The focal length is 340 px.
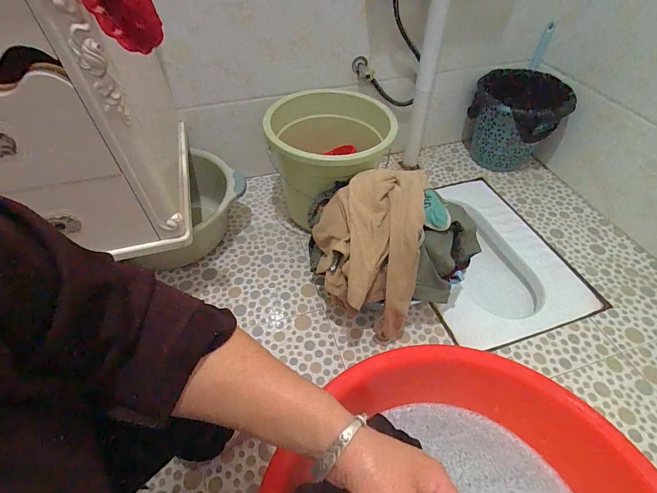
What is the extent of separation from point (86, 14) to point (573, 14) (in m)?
1.218

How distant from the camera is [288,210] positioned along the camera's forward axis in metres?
1.042

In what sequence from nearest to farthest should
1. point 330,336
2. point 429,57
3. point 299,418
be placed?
point 299,418
point 330,336
point 429,57

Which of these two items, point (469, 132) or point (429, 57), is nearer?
point (429, 57)

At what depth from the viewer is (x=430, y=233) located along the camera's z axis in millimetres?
682

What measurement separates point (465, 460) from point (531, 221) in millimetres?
719

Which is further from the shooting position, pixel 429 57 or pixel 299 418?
pixel 429 57

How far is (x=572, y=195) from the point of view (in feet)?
3.497

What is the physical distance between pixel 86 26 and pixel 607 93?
1.204 metres

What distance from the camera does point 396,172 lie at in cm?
70.1

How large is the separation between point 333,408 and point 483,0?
44.00 inches

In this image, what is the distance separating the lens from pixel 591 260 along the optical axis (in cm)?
91.4

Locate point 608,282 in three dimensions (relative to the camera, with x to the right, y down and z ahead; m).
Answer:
(0.713, 0.090, 0.869)

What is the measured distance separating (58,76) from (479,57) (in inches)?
43.02

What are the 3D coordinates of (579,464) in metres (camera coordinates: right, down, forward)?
(0.397, 0.344, 0.541)

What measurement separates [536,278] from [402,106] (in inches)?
25.33

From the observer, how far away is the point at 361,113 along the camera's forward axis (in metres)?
0.990

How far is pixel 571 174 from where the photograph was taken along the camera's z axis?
1.082 meters

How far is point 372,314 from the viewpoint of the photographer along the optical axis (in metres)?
0.816

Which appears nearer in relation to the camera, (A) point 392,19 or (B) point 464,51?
(A) point 392,19

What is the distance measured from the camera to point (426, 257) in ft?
2.281

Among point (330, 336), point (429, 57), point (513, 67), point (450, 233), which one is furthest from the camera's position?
point (513, 67)

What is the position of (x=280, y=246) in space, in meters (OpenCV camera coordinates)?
(-0.134, -0.001, 0.952)
